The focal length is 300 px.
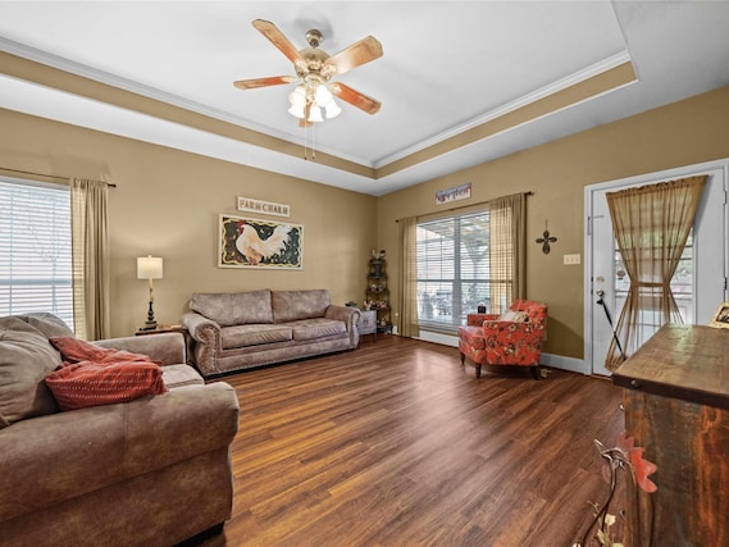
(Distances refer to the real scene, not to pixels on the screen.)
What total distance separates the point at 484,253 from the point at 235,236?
3661 mm

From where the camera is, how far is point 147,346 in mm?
2200

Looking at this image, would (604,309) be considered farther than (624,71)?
Yes

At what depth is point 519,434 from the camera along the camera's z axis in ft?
6.87

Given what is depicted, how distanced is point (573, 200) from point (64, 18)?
16.2ft

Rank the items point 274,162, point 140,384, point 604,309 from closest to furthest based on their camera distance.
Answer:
point 140,384, point 604,309, point 274,162

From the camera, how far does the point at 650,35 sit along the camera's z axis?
83.8 inches

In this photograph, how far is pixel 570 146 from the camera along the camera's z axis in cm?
354

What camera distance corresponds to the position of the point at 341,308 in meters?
4.63

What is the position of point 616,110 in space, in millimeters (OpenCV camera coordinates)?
(2468, -1595, 3015)

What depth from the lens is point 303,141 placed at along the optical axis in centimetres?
416

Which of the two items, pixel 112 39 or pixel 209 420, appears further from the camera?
pixel 112 39

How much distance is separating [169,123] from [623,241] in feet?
16.1

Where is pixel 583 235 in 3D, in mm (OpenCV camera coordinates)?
(2457, -431, 3448)

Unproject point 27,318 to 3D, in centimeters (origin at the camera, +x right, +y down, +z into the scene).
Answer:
(-189, 25, 162)

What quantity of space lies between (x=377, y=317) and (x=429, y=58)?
4.07 m

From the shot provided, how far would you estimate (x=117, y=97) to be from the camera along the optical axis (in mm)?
2850

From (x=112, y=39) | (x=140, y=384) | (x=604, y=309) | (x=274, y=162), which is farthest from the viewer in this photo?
(x=274, y=162)

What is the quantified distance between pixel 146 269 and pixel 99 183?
1091 millimetres

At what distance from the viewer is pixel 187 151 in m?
3.89

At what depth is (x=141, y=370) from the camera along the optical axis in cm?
119

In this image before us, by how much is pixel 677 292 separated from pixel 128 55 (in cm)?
540

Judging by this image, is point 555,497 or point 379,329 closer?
point 555,497
